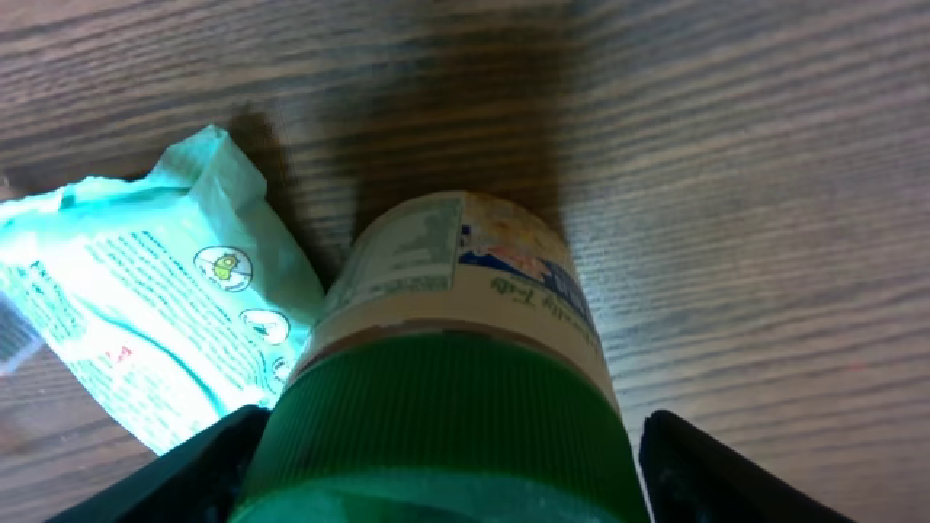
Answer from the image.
What planar move lines the claw up with the green ribbed cap at (438, 427), no forward motion, in meters?
=> Left: 0.003 meters / up: 0.026 meters
